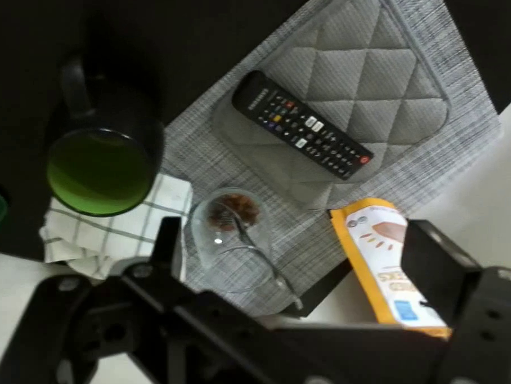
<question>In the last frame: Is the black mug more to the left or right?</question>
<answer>left</answer>
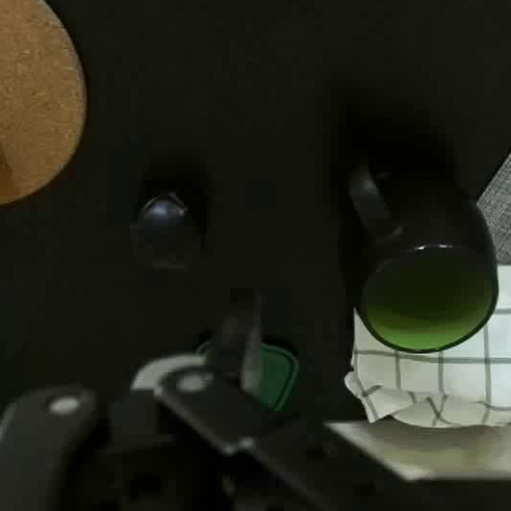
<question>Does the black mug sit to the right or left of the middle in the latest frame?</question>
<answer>right</answer>
